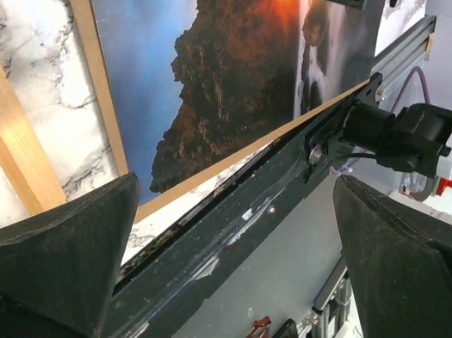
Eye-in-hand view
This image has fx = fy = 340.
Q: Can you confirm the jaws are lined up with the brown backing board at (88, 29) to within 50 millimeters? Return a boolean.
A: false
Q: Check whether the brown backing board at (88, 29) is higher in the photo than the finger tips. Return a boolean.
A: true
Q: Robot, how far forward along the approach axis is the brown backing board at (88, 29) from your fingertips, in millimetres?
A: 94
